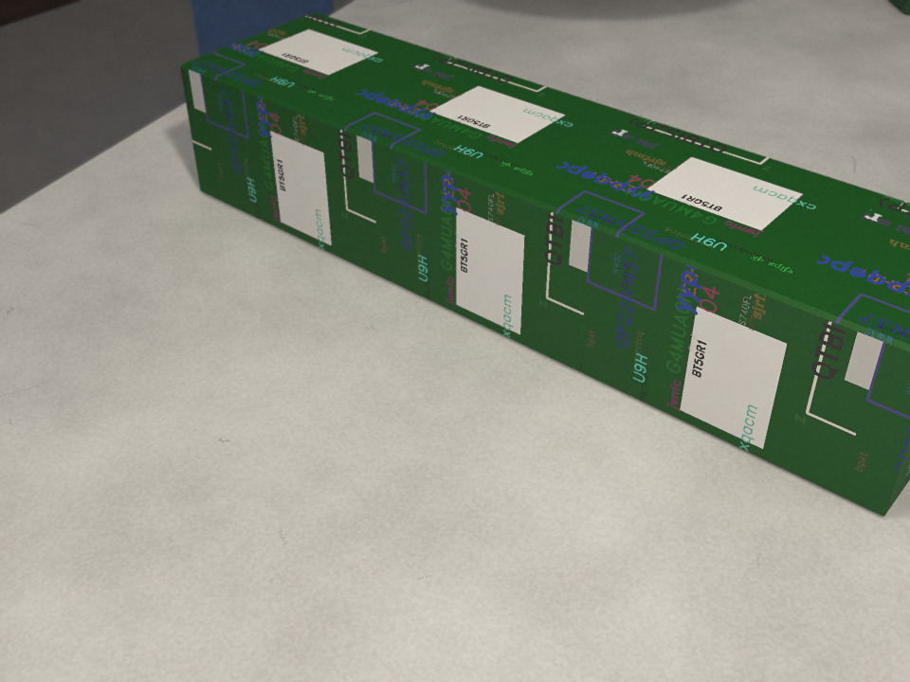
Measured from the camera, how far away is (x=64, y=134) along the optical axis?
2319mm

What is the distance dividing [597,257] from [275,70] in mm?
101

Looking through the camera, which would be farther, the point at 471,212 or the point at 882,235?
the point at 471,212

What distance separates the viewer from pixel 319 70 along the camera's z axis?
0.26 m

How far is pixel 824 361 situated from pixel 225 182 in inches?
6.22

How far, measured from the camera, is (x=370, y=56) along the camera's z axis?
0.873 feet

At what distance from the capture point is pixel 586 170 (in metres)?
0.22

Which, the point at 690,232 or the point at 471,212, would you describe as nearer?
the point at 690,232

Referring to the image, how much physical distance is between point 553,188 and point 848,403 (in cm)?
6.9

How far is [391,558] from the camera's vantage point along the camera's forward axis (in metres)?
0.18

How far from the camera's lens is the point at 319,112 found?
0.790 ft

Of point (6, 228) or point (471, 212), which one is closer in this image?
point (471, 212)

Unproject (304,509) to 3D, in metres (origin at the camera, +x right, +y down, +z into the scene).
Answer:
(-0.027, 0.030, 0.193)

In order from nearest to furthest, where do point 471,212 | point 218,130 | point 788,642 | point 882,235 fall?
point 788,642, point 882,235, point 471,212, point 218,130

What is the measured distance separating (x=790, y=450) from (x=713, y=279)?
35mm

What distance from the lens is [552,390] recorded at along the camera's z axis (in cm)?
21.9

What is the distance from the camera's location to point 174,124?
1.042ft

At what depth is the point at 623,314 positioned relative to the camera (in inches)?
8.17

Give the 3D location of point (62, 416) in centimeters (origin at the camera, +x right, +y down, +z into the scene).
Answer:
(-7.8, 1.5, 21.3)

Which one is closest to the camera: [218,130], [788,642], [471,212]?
[788,642]

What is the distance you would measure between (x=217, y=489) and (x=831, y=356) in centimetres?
11.0

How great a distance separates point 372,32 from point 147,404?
11.8 centimetres

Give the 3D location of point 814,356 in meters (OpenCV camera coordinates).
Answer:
(0.061, 0.003, 0.184)
